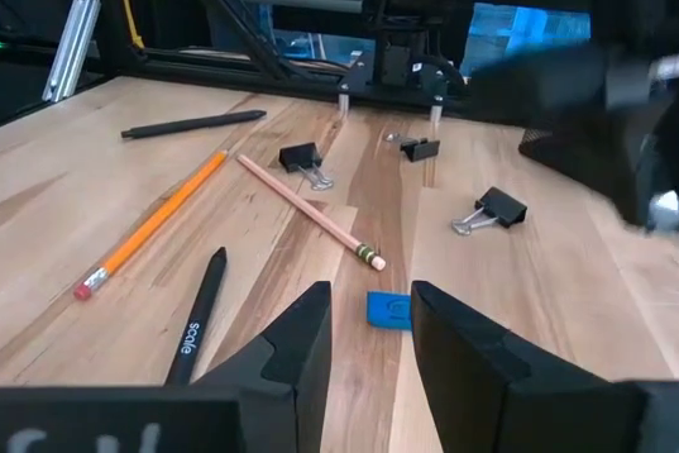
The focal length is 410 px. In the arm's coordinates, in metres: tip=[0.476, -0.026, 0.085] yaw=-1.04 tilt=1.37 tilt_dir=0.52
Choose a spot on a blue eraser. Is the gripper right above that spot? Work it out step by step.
Blue eraser: pixel (388, 309)
Where the gripper would land: below the image
Offset right in the image ≈ 0.021 m
Offset up in the image ≈ 0.078 m
Image right, in the arm's axes = (cos(yaw), sin(yaw)) = (cos(-1.04), sin(-1.04)) = (0.506, -0.862)
Image up, in the arm's axes = (-sin(yaw), cos(yaw)) = (0.862, 0.506)
Move = offset right × image right + offset up × image up = 0.021 × (0.506, -0.862) + 0.078 × (0.862, 0.506) = (0.078, 0.021) m
Goal = tip + move = (0.476, -0.026) + (0.078, 0.021) = (0.554, -0.005) m
Length of the move = √(0.078² + 0.021²) = 0.081 m
Lined up (within 0.02 m)? 0.081 ≥ 0.02, so no
